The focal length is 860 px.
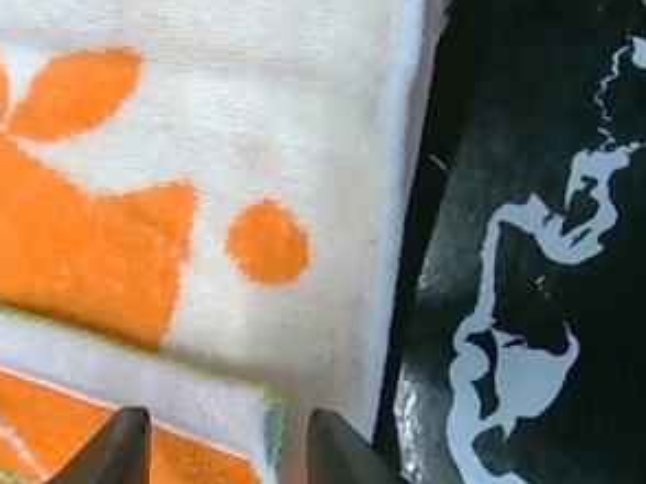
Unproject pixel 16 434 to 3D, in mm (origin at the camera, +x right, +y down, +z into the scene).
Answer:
(-76, 47, 204)

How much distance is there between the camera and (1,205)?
0.695 feet

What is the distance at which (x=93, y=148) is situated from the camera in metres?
0.196

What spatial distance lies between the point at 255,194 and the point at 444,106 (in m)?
0.041

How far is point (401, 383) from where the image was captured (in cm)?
17.7

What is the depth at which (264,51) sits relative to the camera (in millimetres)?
173

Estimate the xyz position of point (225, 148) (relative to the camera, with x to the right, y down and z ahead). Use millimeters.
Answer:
(-21, -19, 181)

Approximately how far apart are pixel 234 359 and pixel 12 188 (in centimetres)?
7.3

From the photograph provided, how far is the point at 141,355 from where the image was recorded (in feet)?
0.630

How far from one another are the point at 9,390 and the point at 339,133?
0.106 metres

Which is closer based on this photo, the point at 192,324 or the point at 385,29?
the point at 385,29

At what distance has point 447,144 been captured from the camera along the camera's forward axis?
0.167 metres

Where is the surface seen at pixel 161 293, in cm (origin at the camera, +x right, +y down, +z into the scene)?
(-3.7, 1.2, 19.3)

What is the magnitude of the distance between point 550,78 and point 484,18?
0.016m

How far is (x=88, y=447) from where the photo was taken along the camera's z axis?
0.391ft

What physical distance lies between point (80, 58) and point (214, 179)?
1.74 inches

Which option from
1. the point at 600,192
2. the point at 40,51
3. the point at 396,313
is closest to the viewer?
the point at 600,192

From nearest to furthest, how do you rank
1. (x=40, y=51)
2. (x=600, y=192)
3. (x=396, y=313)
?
1. (x=600, y=192)
2. (x=396, y=313)
3. (x=40, y=51)

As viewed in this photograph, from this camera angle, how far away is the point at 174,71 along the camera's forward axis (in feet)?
0.602

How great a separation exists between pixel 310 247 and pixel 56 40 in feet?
0.258

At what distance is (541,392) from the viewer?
16.4 centimetres

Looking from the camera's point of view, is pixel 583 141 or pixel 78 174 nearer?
pixel 583 141

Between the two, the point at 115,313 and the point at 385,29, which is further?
the point at 115,313
